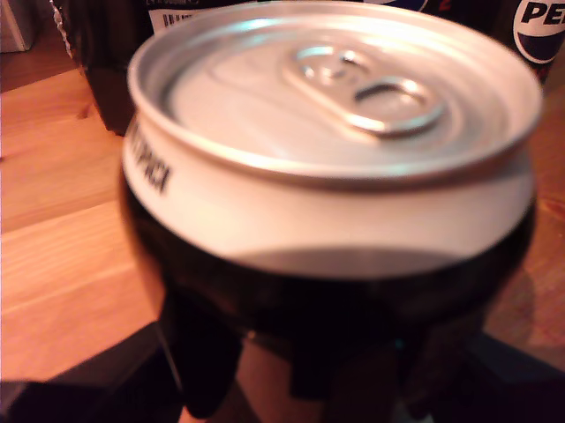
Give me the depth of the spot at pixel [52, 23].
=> 15.5 inches.
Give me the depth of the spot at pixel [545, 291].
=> 6.6 inches.
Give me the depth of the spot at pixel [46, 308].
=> 6.2 inches.
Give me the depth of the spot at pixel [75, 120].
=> 10.4 inches.
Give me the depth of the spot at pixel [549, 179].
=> 8.9 inches.
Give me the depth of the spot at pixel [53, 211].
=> 7.8 inches.
